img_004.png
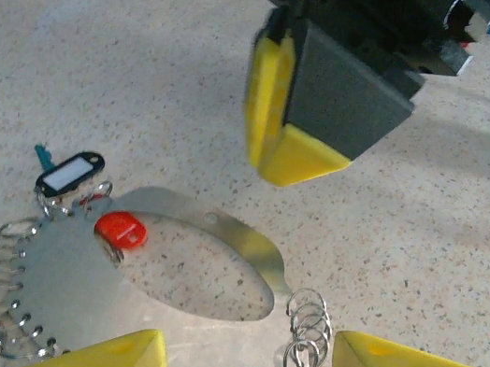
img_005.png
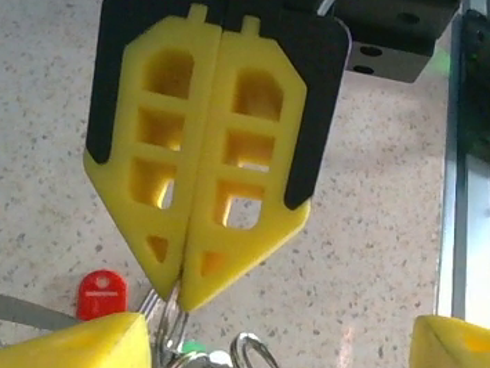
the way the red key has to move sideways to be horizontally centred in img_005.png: right.
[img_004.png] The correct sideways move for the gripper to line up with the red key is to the left.
